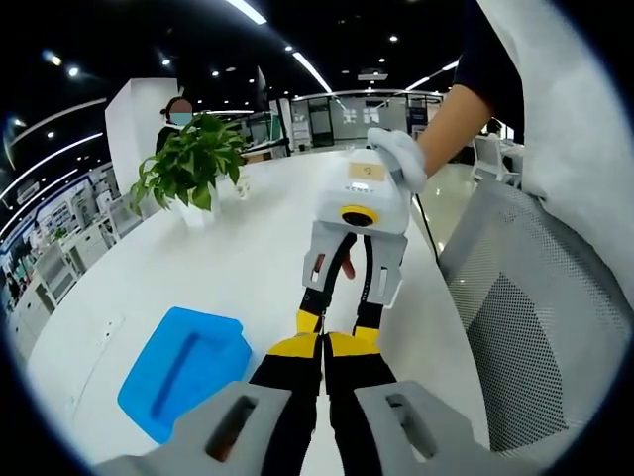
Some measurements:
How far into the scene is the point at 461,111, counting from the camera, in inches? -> Approximately 7.3 in.
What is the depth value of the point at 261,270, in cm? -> Roughly 36.0 cm.
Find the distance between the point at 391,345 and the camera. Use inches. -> About 8.1 in.
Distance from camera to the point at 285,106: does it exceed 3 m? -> Yes.
